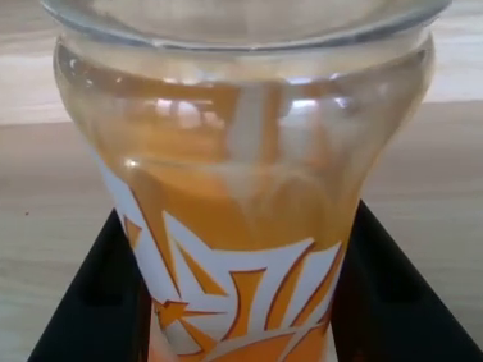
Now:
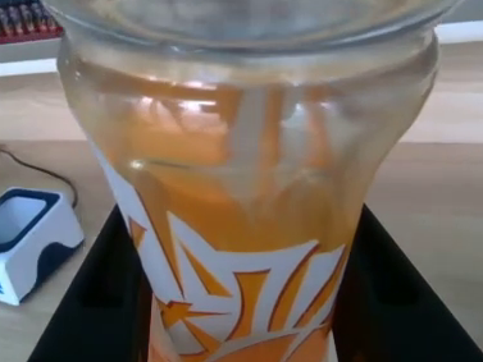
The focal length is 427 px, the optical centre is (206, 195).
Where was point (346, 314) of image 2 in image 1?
on the gripper
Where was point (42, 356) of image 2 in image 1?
on the gripper
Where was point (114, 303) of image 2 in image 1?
on the gripper
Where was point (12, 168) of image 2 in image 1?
out of view
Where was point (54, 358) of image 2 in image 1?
on the gripper
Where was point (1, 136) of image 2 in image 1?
out of view
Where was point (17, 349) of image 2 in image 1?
out of view
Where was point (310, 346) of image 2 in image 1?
on the gripper
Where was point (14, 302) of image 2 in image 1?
out of view
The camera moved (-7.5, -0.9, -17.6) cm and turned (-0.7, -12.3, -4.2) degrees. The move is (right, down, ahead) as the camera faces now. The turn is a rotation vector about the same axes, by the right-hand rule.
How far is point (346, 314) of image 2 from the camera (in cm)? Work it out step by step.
In image 1: it moves with the camera, so can't triangulate
Depth by eye ~ 9.0 cm
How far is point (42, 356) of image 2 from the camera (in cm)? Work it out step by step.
In image 1: it moves with the camera, so can't triangulate
Depth by eye ~ 7.1 cm
